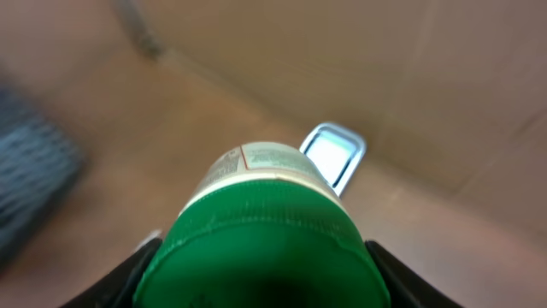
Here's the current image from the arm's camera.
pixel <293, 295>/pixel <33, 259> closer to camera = pixel <293, 295>
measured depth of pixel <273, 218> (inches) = 2.5
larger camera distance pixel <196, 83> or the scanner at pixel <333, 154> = pixel <196, 83>
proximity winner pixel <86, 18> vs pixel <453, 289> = pixel <453, 289>
